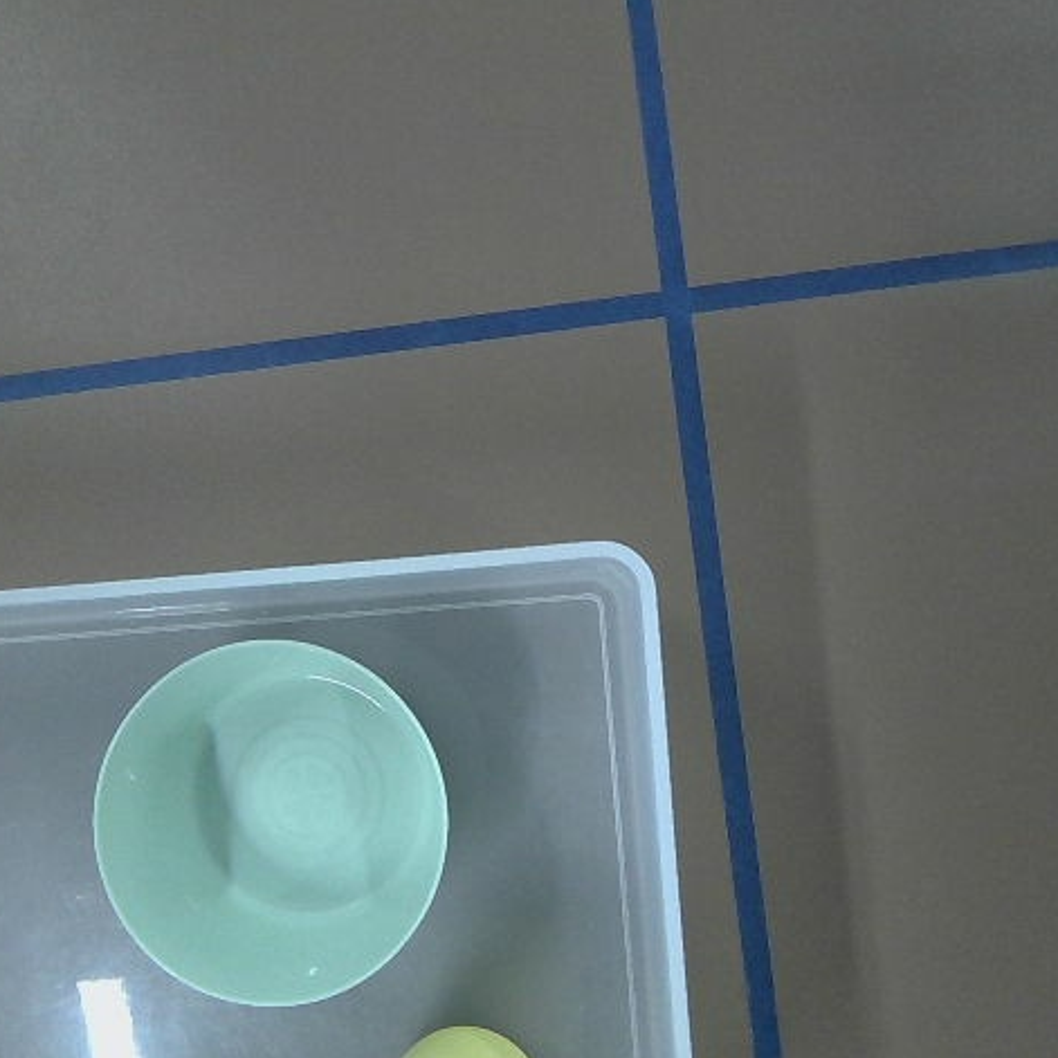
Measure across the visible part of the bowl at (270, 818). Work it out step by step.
True size: about 12.2 cm
Edges: (270, 641), (270, 1005)
Size in the image = 1005 - 641 = 364 px
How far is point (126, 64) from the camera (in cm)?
40.7
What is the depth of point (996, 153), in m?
0.386
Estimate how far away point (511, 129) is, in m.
0.398
